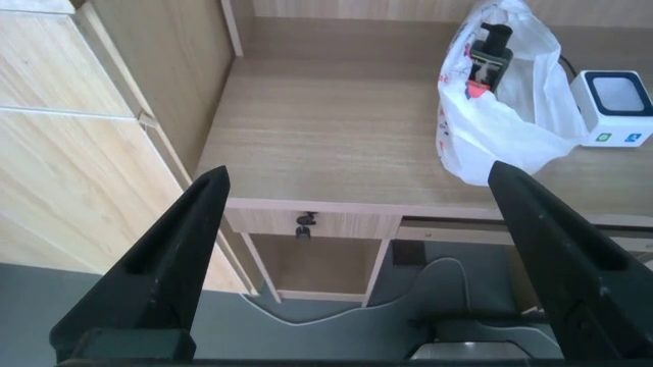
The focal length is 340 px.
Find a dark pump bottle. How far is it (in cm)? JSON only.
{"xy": [491, 54], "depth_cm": 52.1}
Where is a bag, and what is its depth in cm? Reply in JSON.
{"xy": [522, 128], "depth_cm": 41.8}
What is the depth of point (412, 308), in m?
1.099
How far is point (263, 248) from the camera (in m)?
0.815
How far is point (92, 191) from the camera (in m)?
0.601
